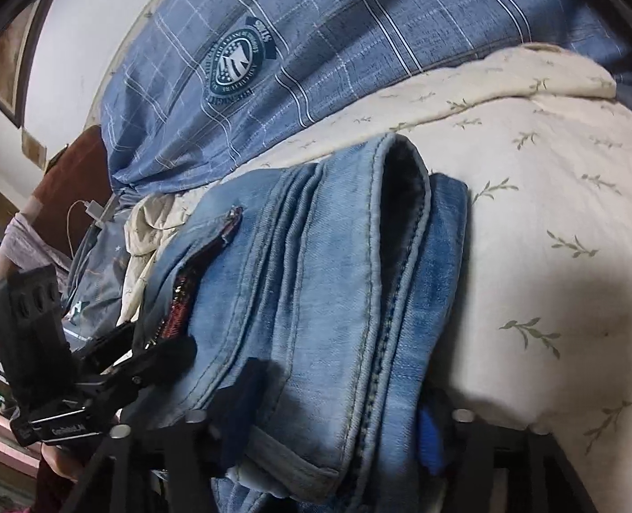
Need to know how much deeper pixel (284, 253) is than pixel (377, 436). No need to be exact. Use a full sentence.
With pixel (377, 436) set to zero depth, pixel (284, 253) sits at 2 in.
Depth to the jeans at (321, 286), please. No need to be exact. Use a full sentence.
The jeans at (321, 286) lies at roughly 4 in from the camera.
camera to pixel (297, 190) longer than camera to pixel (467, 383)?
Yes
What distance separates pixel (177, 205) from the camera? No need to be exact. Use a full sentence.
The camera is separated from pixel (177, 205) by 21 in.
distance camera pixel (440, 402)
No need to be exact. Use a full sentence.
The camera sees pixel (440, 402) at a depth of 3 in.
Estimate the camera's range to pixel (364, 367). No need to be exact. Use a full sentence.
Pixel (364, 367) sits 3 in from the camera.
